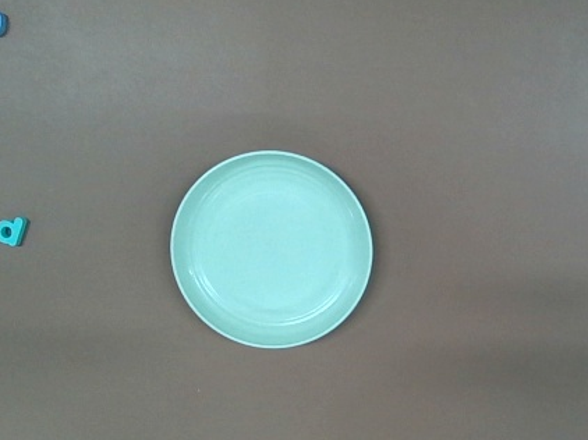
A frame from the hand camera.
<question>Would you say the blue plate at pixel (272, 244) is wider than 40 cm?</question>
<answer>Nope.</answer>
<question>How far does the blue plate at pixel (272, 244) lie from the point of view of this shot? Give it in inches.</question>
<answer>22 in.</answer>
